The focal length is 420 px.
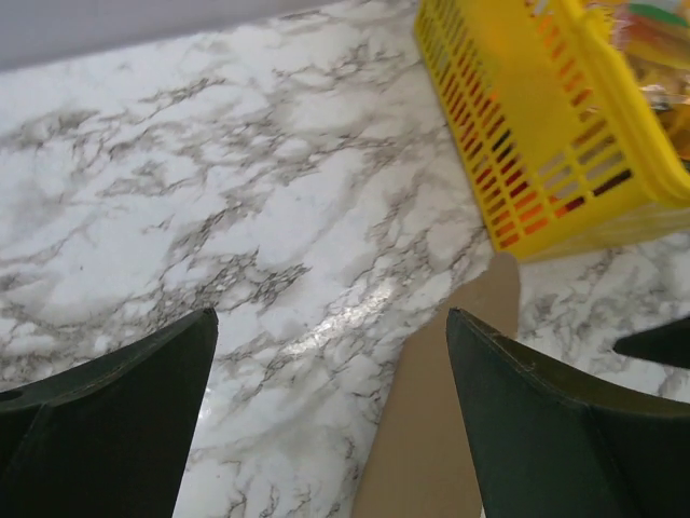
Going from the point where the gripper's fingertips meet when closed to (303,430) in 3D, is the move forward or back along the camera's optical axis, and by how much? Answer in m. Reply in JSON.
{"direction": "forward", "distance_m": 0.237}

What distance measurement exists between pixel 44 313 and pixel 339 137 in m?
0.35

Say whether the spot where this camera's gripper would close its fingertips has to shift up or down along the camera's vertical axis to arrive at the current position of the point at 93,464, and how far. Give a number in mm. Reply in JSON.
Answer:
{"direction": "down", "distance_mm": 19}

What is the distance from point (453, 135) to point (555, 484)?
543mm

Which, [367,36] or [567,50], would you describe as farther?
[367,36]

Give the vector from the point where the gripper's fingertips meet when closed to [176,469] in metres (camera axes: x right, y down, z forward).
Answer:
(-0.041, 0.038, -0.034)

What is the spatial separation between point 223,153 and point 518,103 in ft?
1.02

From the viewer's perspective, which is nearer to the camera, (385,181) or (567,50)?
(567,50)

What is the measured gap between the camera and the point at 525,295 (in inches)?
19.80

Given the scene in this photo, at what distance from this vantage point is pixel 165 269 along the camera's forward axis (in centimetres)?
40.5

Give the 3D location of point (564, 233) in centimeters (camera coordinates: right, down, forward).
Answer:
(20.3, -2.9, 39.4)

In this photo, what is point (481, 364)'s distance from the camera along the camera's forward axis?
111 mm

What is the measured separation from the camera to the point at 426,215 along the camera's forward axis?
1.659ft

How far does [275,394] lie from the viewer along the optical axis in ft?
1.28

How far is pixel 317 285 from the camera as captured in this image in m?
0.44

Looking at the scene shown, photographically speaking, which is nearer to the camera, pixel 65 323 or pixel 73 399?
pixel 73 399

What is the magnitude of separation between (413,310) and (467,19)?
0.33 meters

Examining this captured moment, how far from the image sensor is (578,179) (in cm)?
36.1

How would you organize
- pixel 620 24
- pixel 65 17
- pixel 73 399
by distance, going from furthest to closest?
pixel 65 17, pixel 620 24, pixel 73 399

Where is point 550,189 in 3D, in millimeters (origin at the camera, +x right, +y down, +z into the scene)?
(191, -71, 397)

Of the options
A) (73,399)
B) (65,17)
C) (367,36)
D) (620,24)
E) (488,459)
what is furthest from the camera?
(367,36)

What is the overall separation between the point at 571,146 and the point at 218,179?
0.34 metres

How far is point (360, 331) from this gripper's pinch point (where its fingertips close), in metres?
0.29

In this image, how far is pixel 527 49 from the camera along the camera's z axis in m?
0.39

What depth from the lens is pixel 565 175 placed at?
1.241ft

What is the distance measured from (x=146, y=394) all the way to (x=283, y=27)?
570 millimetres

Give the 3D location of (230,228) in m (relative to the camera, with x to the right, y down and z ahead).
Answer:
(-0.122, -0.037, 0.436)
